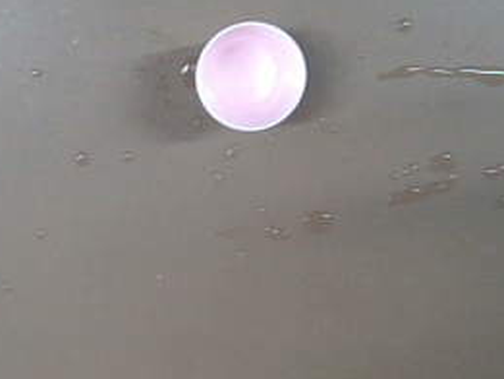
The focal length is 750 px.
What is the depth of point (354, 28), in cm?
60.3
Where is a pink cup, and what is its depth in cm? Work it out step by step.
Position in the image: (252, 76)
Edge pixels: (194, 76), (306, 76)
Size in pixels = 306 - 194 = 112 px
Physical size ≈ 8.7 cm
Distance = focal length · physical size / size in pixels = 750 · 8.7 / 112 = 58.3 cm
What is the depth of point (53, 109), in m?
0.621
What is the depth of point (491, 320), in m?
0.644
